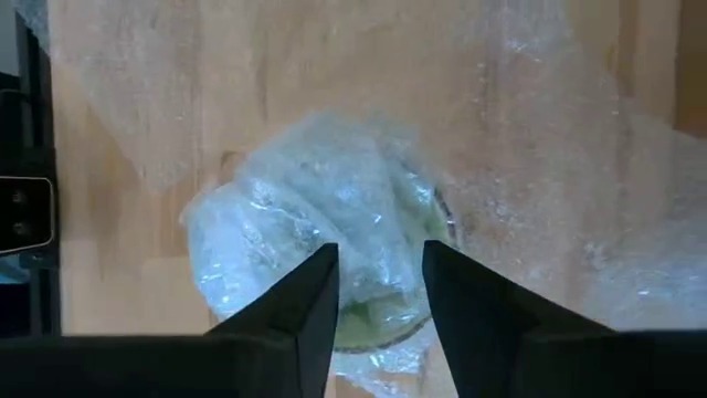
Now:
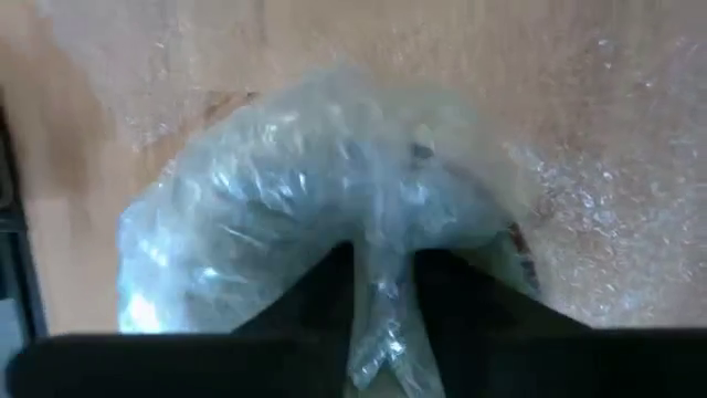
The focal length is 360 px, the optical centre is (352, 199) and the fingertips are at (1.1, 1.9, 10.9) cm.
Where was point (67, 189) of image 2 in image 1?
[98, 233]
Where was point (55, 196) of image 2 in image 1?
[88, 237]
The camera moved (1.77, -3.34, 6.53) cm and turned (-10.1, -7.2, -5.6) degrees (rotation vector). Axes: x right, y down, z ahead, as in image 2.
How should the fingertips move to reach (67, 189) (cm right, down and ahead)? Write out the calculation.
In image 1: (98, 233)
Lens distortion: small
With the camera's turn undone = (98, 233) rotated by (10.1, 7.2, 5.6) degrees = (161, 148)
Parallax in x = 161 − 67 = 94 px
Pixels from centre = 161 − 352 = -191 px
Depth = (focal length × move right − pixels from centre × move ahead) / parallax = (360 × 1.77 − (-191) × 6.53) / 94 = (637.2 − (-1247.23)) / 94 = 1884.43 / 94 = 20.0 cm
Right of the camera ≈ -16.0 cm
Down from the camera ≈ -0.6 cm
From the fingertips = (right, down, depth) − fingertips = (-16.0, -0.6, 20.0) − (1.1, 1.9, 10.9) = (-17.1, -2.5, 9.1) cm
Would the fingertips close on that exact spot? no
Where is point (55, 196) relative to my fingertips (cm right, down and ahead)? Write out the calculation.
In image 1: (88, 237)
Lens distortion: small
With the camera's turn undone = (88, 237) rotated by (10.1, 7.2, 5.6) degrees = (152, 151)
Parallax in x = 152 − 55 = 97 px
Pixels from centre = 152 − 352 = -200 px
Depth = (focal length × move right − pixels from centre × move ahead) / parallax = (360 × 1.77 − (-200) × 6.53) / 97 = (637.2 − (-1306)) / 97 = 1943.2 / 97 = 20.0 cm
Right of the camera ≈ -16.7 cm
Down from the camera ≈ -0.2 cm
From the fingertips = (right, down, depth) − fingertips = (-16.7, -0.2, 20.0) − (1.1, 1.9, 10.9) = (-17.8, -2.1, 9.1) cm
Would the fingertips close on that exact spot? no
